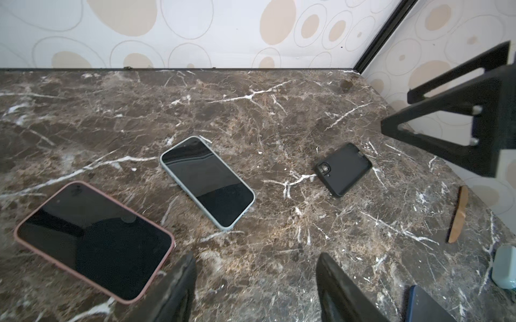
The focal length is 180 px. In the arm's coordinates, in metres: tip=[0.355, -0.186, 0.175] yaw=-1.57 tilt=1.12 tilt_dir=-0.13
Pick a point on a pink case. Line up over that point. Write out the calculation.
Pink case: pixel (92, 239)
Where the gripper would land: (218, 287)
Gap right in the picture ≈ -0.149 m
Gap up in the picture ≈ 0.040 m
Picture right, in the arm's axes = (cos(yaw), sin(yaw)) = (cos(-1.57), sin(-1.57)) = (0.001, -1.000)
Picture up, in the arm's axes = (-sin(yaw), cos(yaw)) = (1.000, 0.001)
Move = gap right * picture right + gap up * picture up = -0.149 * (0.001, -1.000) + 0.040 * (1.000, 0.001) = (0.040, 0.149) m
Target = tip + move = (0.355, -0.186) + (0.040, 0.149) = (0.395, -0.037) m
Length of the move = sqrt(0.040^2 + 0.149^2) = 0.154 m
Already lined up (within 0.02 m)? 0.154 >= 0.02, so no
